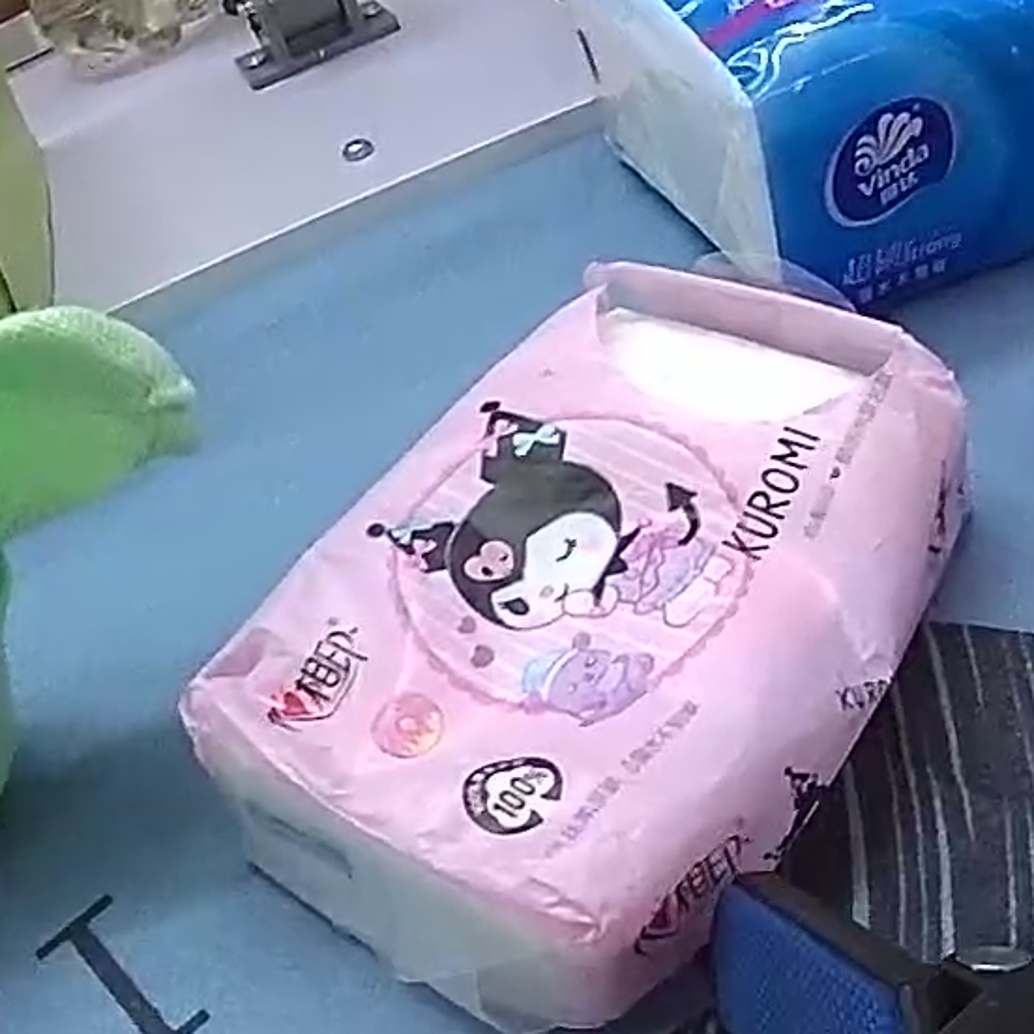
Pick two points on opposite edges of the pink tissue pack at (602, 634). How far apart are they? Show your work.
Physical size ≈ 10.5 cm
Edge pixels: (343, 929), (876, 323)
Apparent size = √((876 - 343)² + (929 - 323)²) = 807 px
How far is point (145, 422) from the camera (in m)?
0.193
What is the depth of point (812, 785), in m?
0.156
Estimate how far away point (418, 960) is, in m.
0.167
